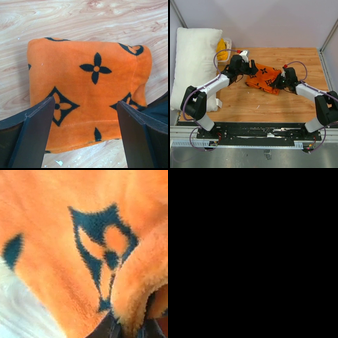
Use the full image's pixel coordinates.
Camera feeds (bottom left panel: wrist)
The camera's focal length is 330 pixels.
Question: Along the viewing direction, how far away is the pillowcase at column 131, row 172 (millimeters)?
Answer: 121

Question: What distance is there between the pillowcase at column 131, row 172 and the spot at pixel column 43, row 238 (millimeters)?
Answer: 81

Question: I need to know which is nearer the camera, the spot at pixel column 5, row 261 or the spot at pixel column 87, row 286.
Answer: spot at pixel column 87, row 286

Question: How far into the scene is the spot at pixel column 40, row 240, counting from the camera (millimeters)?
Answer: 191

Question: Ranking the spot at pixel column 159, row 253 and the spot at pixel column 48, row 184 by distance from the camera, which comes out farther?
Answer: spot at pixel column 48, row 184

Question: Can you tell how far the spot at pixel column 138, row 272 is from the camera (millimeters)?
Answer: 109

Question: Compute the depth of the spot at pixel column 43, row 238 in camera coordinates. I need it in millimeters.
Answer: 189

